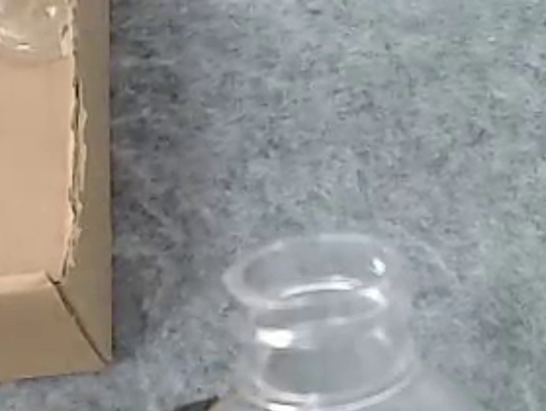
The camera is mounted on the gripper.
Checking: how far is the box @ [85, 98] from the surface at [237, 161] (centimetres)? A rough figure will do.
5 centimetres
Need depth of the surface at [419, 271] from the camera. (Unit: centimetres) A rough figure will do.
24 centimetres
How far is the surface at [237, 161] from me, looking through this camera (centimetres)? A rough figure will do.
27 centimetres
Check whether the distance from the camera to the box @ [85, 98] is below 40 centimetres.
yes
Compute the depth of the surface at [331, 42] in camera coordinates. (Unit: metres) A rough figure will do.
0.29 metres
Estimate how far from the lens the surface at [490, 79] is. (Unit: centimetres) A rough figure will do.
28 centimetres
